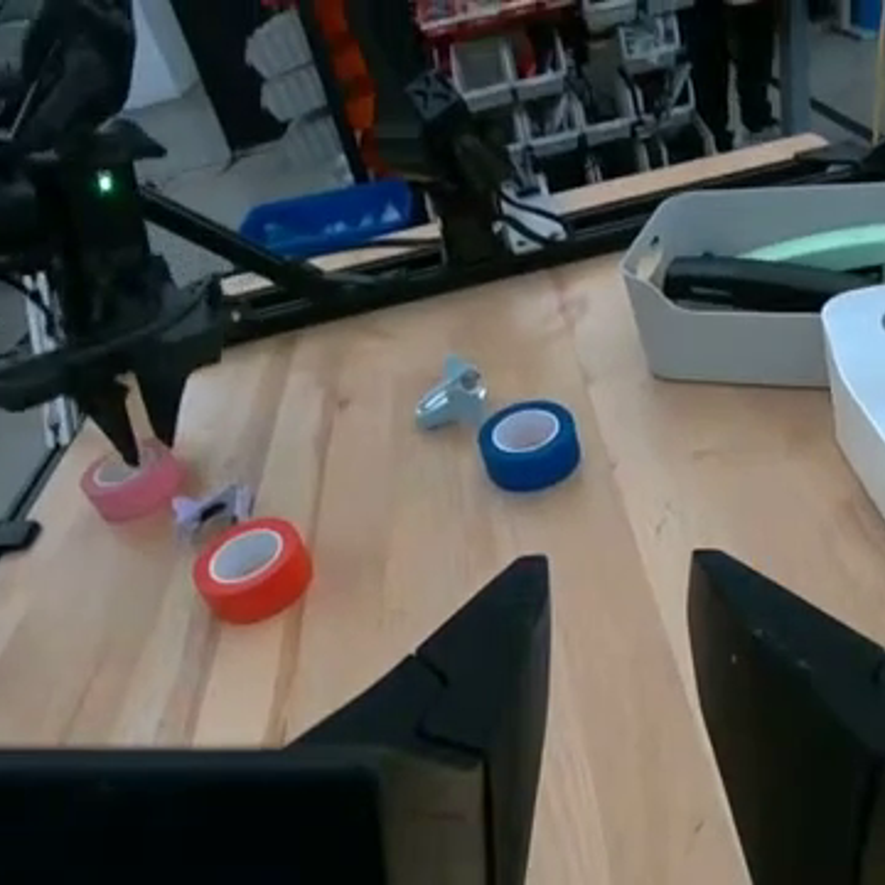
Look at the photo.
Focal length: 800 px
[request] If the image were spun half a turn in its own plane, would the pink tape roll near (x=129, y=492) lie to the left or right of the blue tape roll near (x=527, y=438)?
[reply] Right
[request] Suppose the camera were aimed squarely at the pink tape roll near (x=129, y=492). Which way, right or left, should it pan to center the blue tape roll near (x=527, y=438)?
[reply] Right
